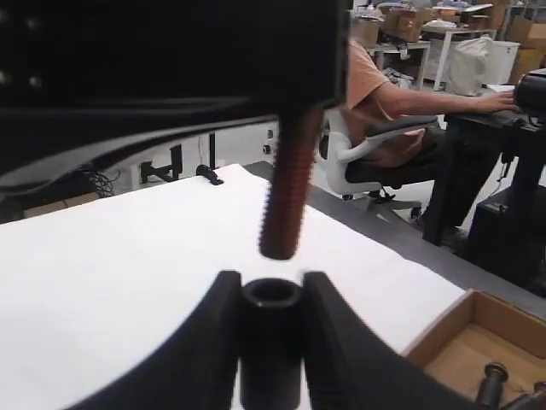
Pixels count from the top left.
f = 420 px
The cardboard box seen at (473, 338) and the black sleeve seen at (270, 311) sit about 43.7 centimetres from each other.
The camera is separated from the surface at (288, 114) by 8.5 centimetres.
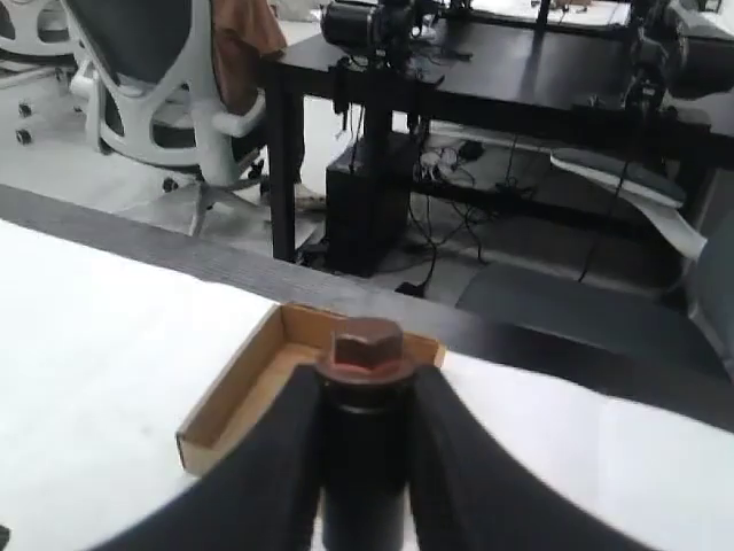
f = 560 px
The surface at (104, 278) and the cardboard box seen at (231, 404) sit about 23.4 centimetres from each other.
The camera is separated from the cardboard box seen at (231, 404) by 43.4 centimetres.
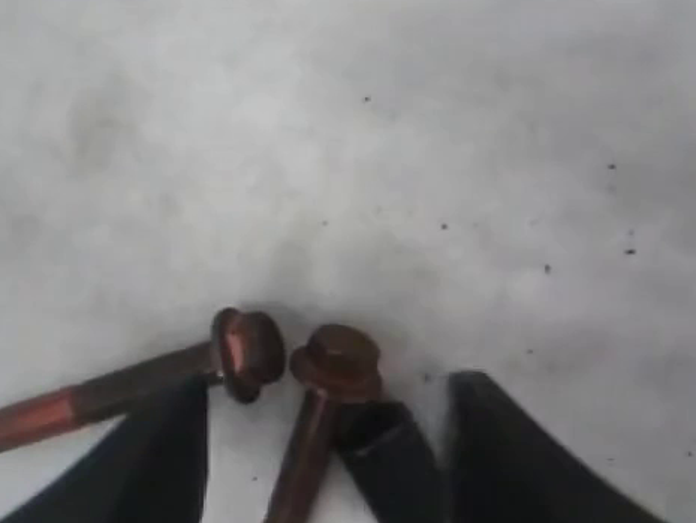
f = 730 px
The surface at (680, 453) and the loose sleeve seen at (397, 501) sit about 6.2 centimetres from each other.
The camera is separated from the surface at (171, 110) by 15.4 centimetres.
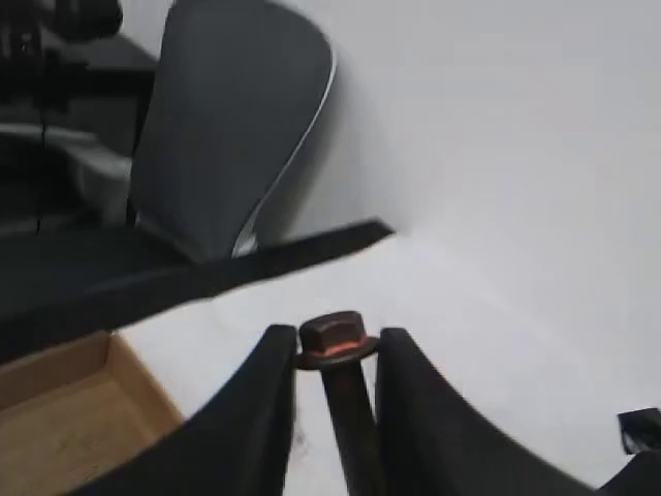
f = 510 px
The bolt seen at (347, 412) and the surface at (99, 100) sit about 129.1 centimetres from each other.
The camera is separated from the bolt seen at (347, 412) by 13.3 centimetres.
